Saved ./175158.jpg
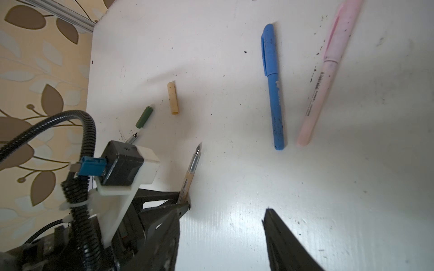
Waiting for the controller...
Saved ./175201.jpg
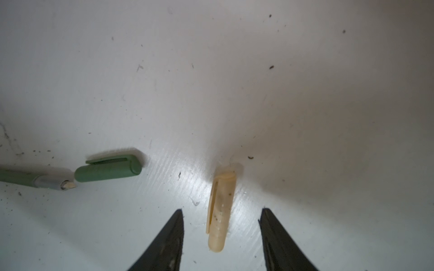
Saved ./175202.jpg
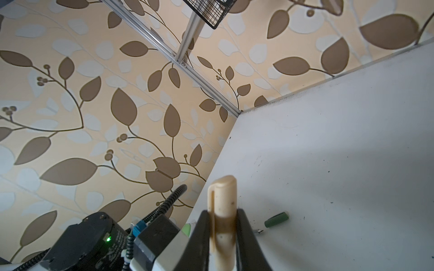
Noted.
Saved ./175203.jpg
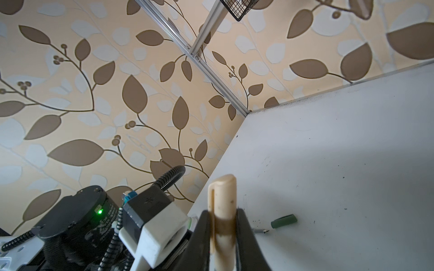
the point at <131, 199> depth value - 12.5cm
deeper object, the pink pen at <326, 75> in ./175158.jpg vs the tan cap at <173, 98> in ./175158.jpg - the tan cap
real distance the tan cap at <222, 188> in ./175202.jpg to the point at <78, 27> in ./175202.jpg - 89.9cm
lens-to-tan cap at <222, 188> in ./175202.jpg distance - 8.1cm
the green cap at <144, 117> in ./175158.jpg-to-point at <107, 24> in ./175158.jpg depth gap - 20.9cm
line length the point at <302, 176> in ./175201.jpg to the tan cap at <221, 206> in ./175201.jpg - 6.0cm
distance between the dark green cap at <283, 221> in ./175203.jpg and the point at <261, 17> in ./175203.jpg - 52.6cm
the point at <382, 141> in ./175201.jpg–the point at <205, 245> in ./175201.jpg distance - 14.7cm
